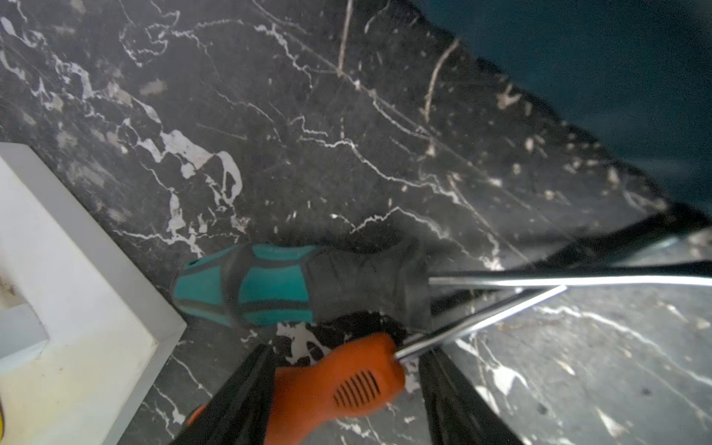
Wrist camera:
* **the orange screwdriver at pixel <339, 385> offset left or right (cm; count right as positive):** -0.3
